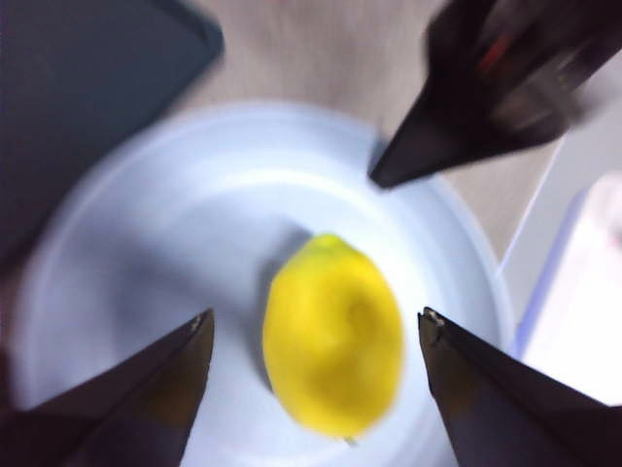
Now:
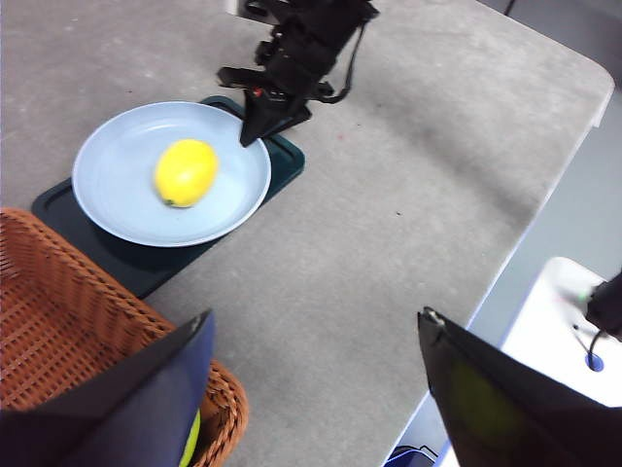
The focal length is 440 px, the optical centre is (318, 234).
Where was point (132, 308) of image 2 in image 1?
out of view
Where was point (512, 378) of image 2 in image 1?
on the gripper
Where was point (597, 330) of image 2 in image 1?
out of view
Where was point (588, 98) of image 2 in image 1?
out of view
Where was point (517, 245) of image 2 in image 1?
[554, 166]
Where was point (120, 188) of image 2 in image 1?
out of view
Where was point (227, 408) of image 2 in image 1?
out of view
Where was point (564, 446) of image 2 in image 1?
on the gripper
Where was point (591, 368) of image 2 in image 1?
out of view
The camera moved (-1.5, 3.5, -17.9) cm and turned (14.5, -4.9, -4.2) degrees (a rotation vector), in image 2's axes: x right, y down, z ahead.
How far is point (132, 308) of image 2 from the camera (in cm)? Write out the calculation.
Match in image 1: out of view, so can't triangulate
Estimated depth ≈ 34.5 cm
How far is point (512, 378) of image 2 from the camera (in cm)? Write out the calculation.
Match in image 1: it moves with the camera, so can't triangulate
Estimated depth ≈ 8.8 cm
